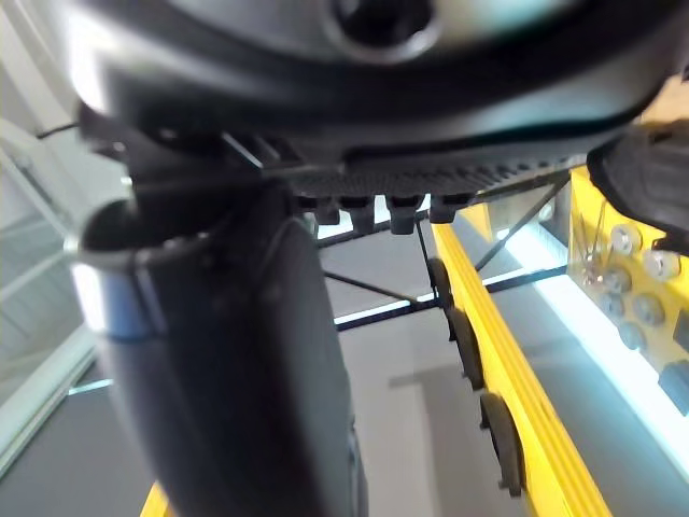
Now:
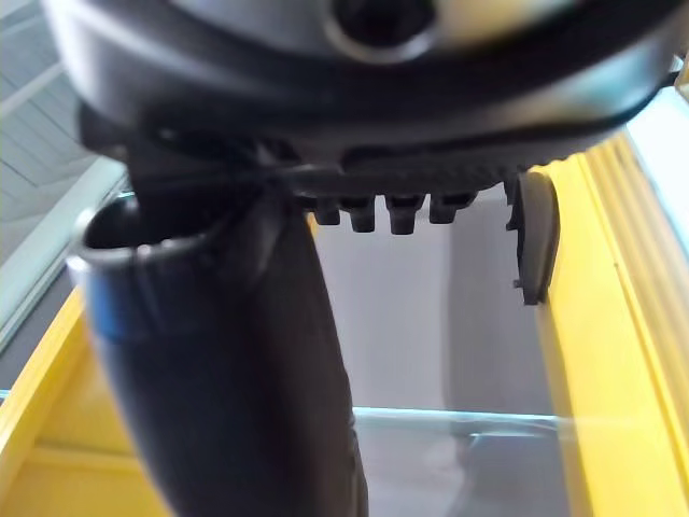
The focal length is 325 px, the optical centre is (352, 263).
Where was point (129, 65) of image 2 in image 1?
moved
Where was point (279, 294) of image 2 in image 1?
on the gripper
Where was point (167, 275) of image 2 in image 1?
on the gripper
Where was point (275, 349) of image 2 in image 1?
on the gripper
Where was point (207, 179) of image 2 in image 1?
on the gripper
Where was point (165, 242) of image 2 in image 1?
on the gripper
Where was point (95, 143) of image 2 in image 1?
on the gripper
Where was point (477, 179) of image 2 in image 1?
on the gripper
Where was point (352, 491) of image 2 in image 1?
on the gripper
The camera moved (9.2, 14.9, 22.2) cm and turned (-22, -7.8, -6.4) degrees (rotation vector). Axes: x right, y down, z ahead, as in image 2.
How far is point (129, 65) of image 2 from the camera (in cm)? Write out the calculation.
In image 1: it moved, so can't triangulate
Depth by eye ≈ 4.7 cm
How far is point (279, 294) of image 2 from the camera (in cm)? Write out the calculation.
In image 1: it moves with the camera, so can't triangulate
Depth by eye ≈ 5.6 cm
